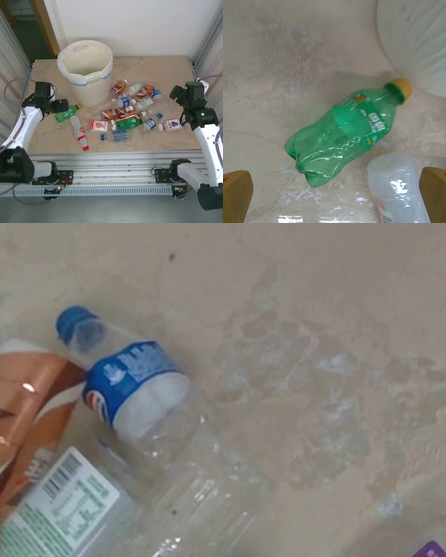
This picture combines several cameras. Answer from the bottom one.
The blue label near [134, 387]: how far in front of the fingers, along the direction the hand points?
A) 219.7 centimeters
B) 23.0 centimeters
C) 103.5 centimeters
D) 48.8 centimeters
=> B
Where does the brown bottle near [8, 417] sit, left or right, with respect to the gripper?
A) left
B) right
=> A
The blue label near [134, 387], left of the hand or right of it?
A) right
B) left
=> B
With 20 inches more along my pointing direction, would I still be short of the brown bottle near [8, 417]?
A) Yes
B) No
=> B
